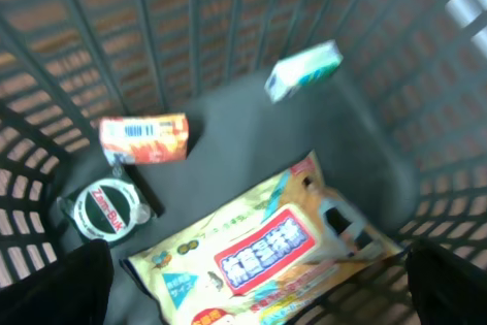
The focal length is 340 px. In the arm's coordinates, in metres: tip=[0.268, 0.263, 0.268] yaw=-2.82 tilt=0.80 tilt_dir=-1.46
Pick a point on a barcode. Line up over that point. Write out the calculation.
Barcode: pixel (134, 130)
Where the gripper would land: (204, 252)
Gap right in the picture ≈ -0.067 m
Gap up in the picture ≈ 0.100 m
Picture right, in the arm's axes = (cos(yaw), sin(yaw)) = (cos(-2.82), sin(-2.82)) = (-0.949, -0.316)
Picture up, in the arm's axes = (-sin(yaw), cos(yaw)) = (0.316, -0.949)
Move = gap right × picture right + gap up × picture up = -0.067 × (-0.949, -0.316) + 0.100 × (0.316, -0.949) = (0.095, -0.074) m
Target = tip + move = (0.268, 0.263) + (0.095, -0.074) = (0.363, 0.189) m
Length of the move = √(0.095² + (-0.074)²) = 0.120 m
Lined up before moving (within 0.02 m)? 0.120 ≥ 0.02, so no
